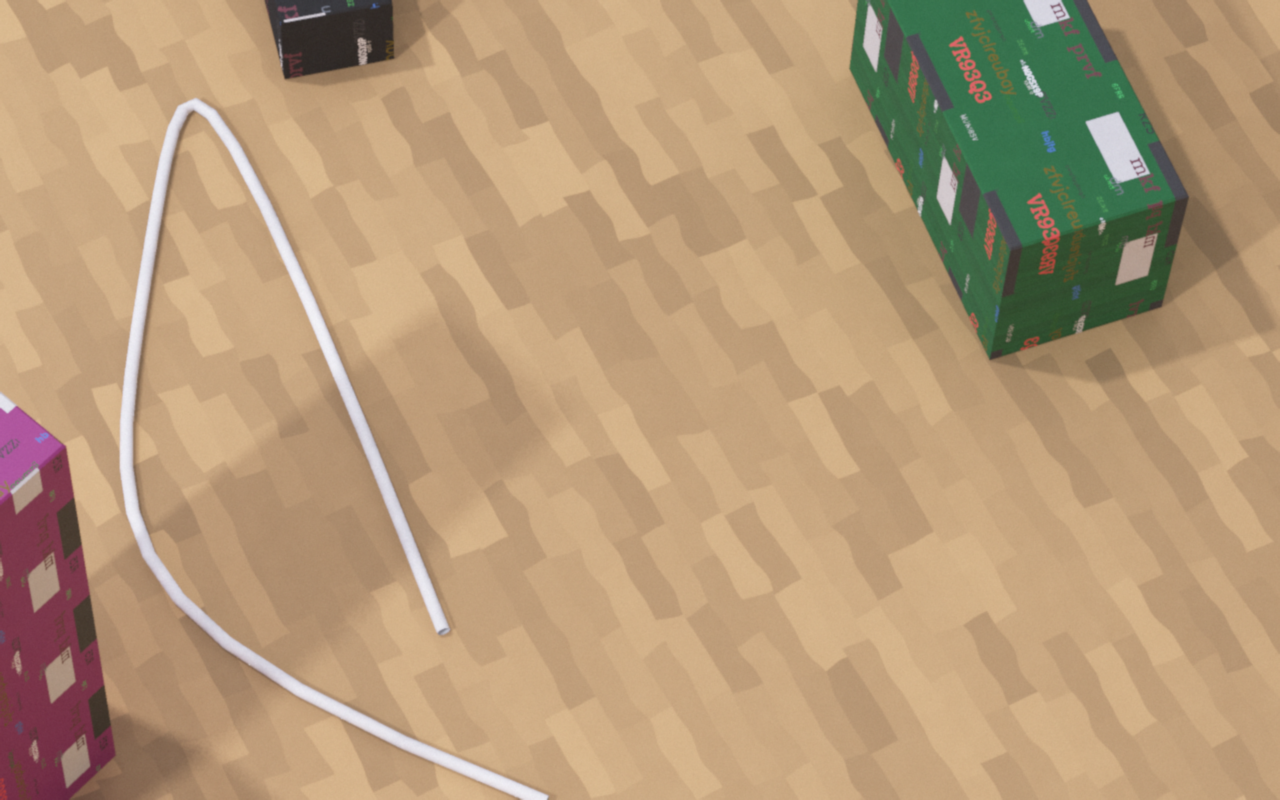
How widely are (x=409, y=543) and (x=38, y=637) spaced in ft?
0.623

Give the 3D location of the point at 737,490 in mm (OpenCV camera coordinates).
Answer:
(35, 32, 1578)

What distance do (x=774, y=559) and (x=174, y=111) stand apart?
0.290 meters

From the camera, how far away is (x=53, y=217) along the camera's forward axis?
162.9 cm

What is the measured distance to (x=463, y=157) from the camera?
1648 mm

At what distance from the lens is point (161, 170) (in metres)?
1.636

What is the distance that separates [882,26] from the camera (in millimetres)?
1615

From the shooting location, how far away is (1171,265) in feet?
5.244

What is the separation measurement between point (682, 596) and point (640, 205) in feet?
0.541

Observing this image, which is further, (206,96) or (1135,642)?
(206,96)

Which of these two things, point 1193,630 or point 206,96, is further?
point 206,96

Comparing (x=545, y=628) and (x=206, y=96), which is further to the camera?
(x=206, y=96)

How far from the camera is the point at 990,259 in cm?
157.1

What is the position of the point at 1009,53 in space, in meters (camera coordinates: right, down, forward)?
(0.133, -0.124, 1.588)

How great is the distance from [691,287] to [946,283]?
0.308 feet

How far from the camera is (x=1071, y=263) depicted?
157.0 cm

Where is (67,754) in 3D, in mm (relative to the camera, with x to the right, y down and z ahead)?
(-192, 119, 1482)

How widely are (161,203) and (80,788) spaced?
23.8cm

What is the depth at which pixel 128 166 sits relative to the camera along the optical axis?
1.642m

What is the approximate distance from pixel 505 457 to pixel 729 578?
9.3 centimetres

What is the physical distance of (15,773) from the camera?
1457mm
